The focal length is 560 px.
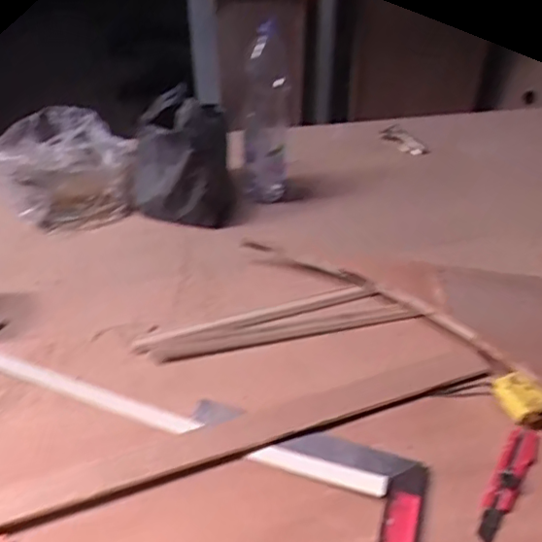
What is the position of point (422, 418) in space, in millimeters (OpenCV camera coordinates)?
(196, 190, 723)

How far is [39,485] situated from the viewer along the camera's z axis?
66.7 centimetres

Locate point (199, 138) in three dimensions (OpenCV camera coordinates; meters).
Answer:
(-0.118, -0.220, 0.926)

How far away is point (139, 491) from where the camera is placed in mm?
663

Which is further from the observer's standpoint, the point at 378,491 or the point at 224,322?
the point at 224,322

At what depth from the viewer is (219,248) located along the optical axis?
0.926m

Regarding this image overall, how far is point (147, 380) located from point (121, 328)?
106mm

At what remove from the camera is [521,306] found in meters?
0.893

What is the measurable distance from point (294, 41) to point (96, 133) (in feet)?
4.152

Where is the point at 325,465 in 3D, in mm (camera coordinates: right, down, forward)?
(66, 233, 669)

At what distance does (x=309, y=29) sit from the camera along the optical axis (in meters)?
1.863

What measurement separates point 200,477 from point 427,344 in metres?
0.372

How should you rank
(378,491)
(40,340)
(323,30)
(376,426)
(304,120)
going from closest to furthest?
(378,491), (376,426), (40,340), (323,30), (304,120)

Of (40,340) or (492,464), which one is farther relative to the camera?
(40,340)

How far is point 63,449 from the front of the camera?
70.3 centimetres

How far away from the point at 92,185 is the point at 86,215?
66 millimetres

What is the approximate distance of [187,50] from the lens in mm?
2512

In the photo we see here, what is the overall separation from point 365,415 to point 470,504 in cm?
15.8

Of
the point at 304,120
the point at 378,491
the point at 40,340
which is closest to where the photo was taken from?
the point at 378,491

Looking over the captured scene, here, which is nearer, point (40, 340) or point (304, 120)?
point (40, 340)

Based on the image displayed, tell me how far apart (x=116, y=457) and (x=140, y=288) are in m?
0.288

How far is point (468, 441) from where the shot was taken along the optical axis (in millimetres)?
707

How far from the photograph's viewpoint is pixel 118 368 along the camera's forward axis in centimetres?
78.3
